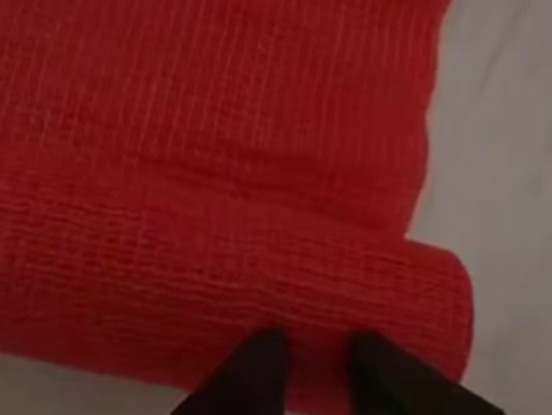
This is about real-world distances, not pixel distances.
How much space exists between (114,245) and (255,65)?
0.050 meters

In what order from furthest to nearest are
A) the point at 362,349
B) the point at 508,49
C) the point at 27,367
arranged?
the point at 508,49
the point at 27,367
the point at 362,349

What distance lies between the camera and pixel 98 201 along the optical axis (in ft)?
0.334

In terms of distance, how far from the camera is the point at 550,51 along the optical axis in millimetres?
153

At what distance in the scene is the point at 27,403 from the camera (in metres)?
0.119

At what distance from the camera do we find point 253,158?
0.126 meters

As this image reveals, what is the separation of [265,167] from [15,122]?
47mm

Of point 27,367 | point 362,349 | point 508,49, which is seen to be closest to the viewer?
point 362,349

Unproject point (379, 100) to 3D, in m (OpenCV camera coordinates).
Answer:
(0.021, -0.022, 0.135)

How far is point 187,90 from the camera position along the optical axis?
126mm

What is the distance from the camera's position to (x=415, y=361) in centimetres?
9.1

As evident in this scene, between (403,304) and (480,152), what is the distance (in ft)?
0.177

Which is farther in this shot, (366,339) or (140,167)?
(140,167)

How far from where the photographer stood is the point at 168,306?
3.93 inches

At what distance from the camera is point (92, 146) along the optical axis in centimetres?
12.0

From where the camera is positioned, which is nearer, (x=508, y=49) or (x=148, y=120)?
(x=148, y=120)

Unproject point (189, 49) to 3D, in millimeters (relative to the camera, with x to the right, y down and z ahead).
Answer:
(-17, -30, 128)

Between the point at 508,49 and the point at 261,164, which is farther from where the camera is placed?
the point at 508,49

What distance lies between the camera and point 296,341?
0.104m

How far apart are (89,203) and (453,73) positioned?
87 millimetres

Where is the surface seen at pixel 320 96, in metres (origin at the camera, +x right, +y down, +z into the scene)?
(0.009, -0.022, 0.132)

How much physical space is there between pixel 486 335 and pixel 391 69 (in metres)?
0.060

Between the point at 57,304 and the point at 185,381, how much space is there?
2.4 cm
